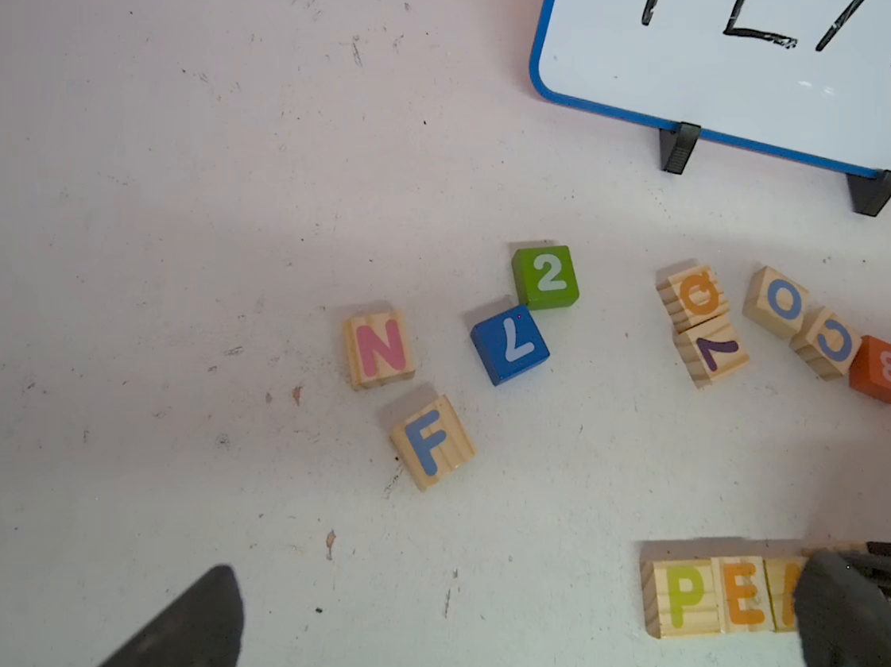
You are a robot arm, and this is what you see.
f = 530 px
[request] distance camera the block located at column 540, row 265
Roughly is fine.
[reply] about 29cm
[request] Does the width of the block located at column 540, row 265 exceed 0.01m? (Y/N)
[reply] Y
